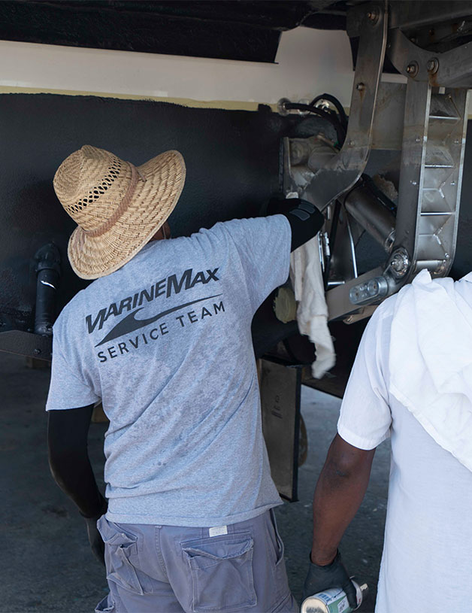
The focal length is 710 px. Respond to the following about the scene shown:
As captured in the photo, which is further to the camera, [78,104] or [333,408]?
[333,408]

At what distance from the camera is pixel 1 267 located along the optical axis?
6.08 feet

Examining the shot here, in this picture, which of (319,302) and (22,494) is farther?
(22,494)

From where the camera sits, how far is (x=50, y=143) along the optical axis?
1837 mm

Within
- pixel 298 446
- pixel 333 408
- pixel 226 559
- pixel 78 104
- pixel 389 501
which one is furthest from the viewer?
pixel 333 408

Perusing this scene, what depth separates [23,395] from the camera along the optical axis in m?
4.85

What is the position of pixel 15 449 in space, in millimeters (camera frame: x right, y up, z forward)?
(-1197, -775, 3863)

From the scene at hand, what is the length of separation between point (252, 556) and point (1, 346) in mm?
831

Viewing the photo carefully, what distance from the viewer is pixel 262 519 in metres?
1.66

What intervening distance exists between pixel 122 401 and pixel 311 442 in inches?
99.0

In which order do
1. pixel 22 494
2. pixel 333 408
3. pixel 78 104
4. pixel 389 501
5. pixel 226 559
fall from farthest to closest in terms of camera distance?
pixel 333 408
pixel 22 494
pixel 78 104
pixel 226 559
pixel 389 501

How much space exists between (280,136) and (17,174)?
2.46 feet

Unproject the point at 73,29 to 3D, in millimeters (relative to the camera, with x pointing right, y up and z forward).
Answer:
(-411, 698, 1797)

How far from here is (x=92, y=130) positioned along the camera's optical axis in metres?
1.88

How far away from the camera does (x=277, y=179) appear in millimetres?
2092

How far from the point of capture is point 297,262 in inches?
78.2

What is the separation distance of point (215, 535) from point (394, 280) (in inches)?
29.0

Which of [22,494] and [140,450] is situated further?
[22,494]

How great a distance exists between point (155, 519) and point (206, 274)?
54 centimetres

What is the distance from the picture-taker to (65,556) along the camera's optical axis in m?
2.77

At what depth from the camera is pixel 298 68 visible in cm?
206

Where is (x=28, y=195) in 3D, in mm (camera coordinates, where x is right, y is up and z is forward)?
(-536, 286, 1845)

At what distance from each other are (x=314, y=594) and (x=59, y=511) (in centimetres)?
198
